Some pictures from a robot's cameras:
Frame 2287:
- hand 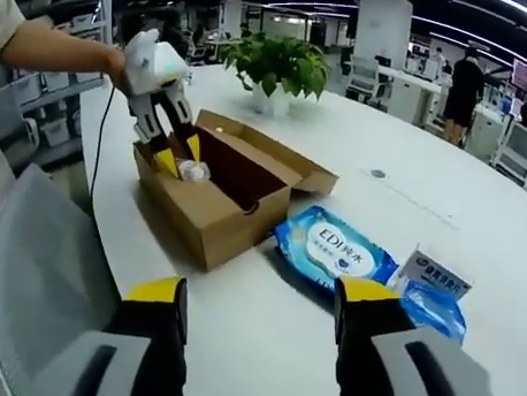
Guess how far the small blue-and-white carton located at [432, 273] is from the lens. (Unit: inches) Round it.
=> 11 inches
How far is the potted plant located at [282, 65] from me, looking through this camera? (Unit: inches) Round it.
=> 27 inches
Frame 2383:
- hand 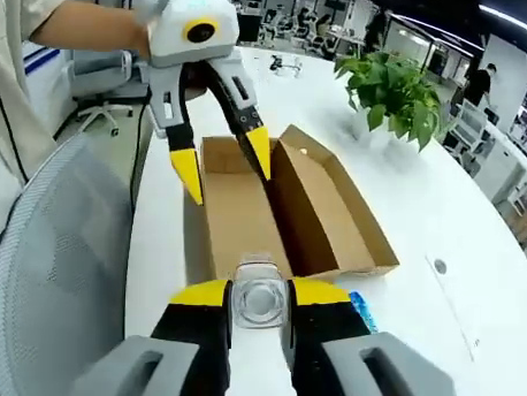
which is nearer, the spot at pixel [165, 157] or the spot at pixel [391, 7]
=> the spot at pixel [165, 157]
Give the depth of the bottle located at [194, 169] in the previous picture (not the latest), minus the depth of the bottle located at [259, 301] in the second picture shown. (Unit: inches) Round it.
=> 8 inches
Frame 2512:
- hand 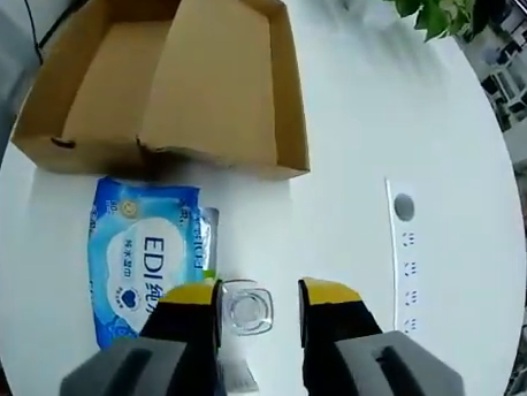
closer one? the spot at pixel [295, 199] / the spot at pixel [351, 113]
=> the spot at pixel [295, 199]
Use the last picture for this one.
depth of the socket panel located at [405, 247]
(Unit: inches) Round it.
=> 11 inches
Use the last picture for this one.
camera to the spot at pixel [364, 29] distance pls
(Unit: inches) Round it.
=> 16 inches
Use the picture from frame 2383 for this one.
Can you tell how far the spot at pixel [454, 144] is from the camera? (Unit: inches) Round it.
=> 104 inches
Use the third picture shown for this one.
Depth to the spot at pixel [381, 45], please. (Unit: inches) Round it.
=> 16 inches
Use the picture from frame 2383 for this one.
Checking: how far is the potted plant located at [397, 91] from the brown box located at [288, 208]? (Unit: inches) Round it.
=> 17 inches
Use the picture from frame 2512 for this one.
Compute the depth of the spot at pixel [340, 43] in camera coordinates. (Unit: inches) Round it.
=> 15 inches
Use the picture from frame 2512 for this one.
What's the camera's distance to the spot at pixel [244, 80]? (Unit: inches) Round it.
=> 10 inches
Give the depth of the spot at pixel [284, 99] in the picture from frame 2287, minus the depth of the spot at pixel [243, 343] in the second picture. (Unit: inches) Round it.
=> 20 inches
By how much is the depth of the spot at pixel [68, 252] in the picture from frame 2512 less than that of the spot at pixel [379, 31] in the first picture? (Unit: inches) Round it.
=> 151 inches
